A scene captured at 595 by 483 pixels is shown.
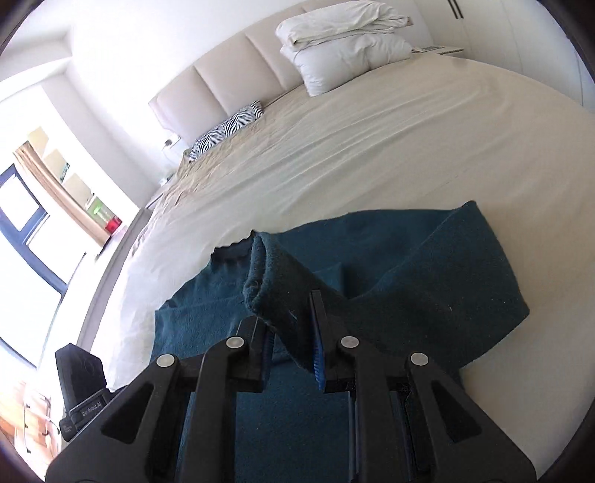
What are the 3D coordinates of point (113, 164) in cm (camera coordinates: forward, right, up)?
(140.8, -151.0, 62.7)

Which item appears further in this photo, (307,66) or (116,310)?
(307,66)

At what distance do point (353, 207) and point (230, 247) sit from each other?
0.653 feet

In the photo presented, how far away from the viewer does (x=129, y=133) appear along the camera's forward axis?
1.432 meters

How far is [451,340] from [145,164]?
87.48 inches

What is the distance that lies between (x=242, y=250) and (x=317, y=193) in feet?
0.484

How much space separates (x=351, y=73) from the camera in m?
0.736

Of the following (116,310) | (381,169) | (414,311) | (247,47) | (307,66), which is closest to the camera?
(414,311)

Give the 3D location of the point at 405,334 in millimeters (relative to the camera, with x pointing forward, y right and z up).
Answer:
(147, 84, -72)

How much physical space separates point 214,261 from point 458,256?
337 mm

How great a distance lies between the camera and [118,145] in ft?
4.854

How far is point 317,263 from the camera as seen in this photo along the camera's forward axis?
258 mm

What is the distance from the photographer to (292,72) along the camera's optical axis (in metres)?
1.121

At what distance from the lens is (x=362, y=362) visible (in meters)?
0.065

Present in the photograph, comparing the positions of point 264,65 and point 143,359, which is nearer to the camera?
point 143,359

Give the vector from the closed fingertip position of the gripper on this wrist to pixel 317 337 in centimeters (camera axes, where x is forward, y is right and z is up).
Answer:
(-4.8, 0.8, -0.1)

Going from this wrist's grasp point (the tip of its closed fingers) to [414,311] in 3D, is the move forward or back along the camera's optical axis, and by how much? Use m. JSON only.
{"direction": "forward", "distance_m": 0.025}

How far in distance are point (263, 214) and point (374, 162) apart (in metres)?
0.209

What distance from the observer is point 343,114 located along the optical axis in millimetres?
533

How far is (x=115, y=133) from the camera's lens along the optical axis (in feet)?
4.625

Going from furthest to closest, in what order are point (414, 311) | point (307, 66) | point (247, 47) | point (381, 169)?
1. point (247, 47)
2. point (307, 66)
3. point (381, 169)
4. point (414, 311)

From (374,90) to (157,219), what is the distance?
93.3cm

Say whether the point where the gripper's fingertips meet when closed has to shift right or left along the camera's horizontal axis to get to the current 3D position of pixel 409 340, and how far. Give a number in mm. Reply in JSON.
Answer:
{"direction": "right", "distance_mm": 85}

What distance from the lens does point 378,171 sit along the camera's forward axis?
12.36 inches

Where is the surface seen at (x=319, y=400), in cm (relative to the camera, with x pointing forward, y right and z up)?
(15.9, 2.2, -13.7)

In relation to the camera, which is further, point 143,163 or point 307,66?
point 143,163

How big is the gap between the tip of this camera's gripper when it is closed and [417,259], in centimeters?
11.8
